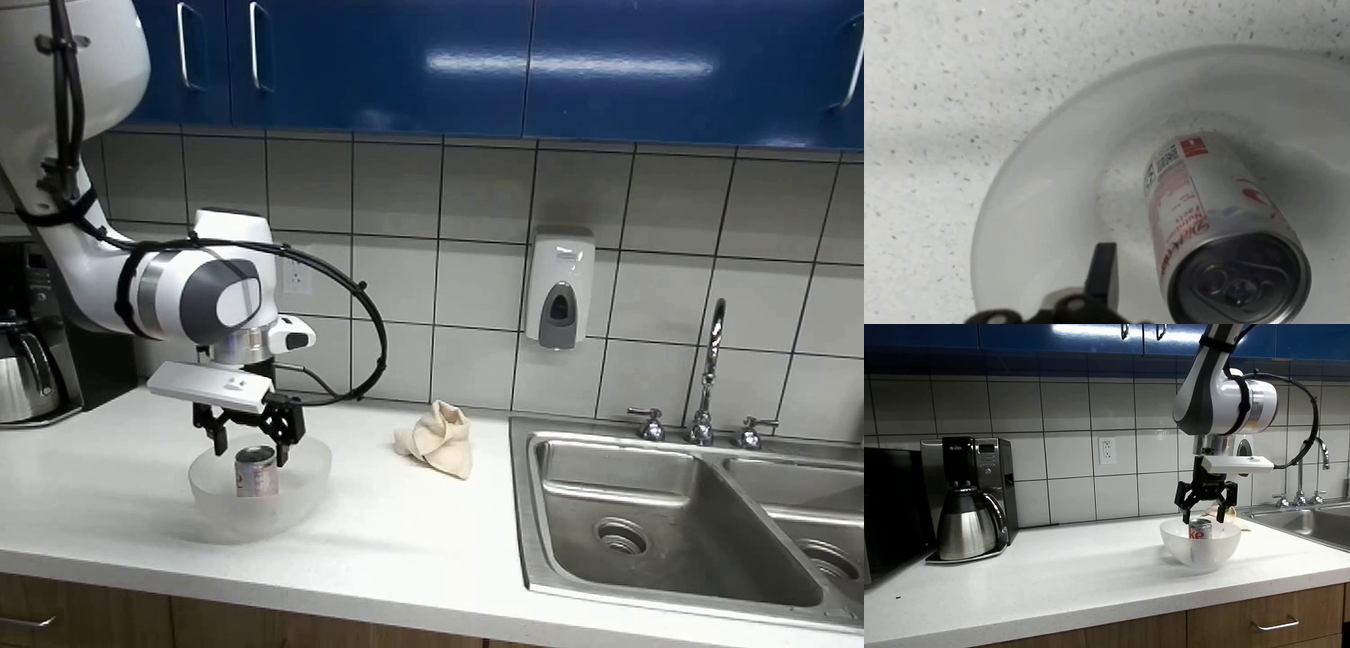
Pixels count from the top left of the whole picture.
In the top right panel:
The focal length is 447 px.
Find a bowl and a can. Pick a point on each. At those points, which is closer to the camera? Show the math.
Bowl: pixel (1040, 200), depth ≈ 19.6 cm
Can: pixel (1212, 200), depth ≈ 17.4 cm
Depths: 17.4 < 19.6
Closer: can
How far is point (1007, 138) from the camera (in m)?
0.240
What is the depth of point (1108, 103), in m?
0.212
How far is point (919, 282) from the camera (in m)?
0.279
